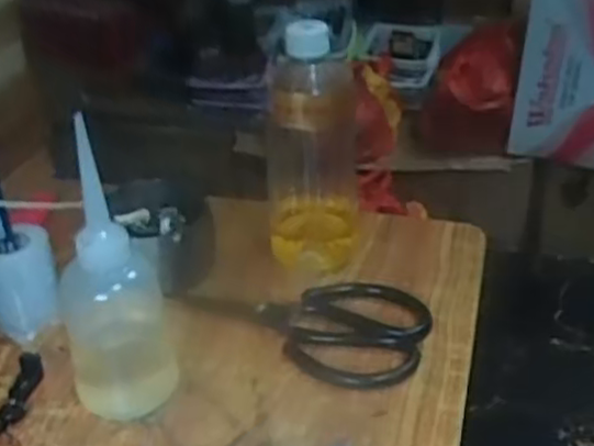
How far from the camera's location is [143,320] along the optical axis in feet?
1.679

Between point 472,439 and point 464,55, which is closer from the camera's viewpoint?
point 472,439

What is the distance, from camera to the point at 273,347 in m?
0.547

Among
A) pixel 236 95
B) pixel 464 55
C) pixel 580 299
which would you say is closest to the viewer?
pixel 580 299

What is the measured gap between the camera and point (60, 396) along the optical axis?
20.32 inches

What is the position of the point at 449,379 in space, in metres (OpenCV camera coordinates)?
(0.099, 0.102, 0.514)

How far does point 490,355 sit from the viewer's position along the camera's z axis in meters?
1.622

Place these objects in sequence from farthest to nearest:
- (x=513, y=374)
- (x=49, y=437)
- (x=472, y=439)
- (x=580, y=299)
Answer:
(x=580, y=299) > (x=513, y=374) > (x=472, y=439) > (x=49, y=437)

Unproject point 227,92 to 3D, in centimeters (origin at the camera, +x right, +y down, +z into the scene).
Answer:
(-18.9, -35.6, 217.4)

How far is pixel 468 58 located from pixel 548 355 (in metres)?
0.747

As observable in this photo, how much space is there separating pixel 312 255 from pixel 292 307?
0.230 feet

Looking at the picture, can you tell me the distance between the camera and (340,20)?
7.534ft

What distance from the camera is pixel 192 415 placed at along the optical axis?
0.497 meters

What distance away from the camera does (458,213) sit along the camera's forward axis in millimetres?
1905

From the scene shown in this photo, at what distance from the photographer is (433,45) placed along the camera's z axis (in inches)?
94.80

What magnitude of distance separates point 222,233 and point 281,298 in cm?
7.6

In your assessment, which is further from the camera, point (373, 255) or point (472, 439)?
point (472, 439)

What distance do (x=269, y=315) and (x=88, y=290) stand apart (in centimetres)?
14.8

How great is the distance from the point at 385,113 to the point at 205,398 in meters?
1.479

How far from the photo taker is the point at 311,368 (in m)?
0.525

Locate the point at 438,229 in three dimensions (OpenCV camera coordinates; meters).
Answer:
(0.119, 0.005, 0.663)

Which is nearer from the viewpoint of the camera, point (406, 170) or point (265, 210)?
point (265, 210)

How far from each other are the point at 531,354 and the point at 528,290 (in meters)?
0.238
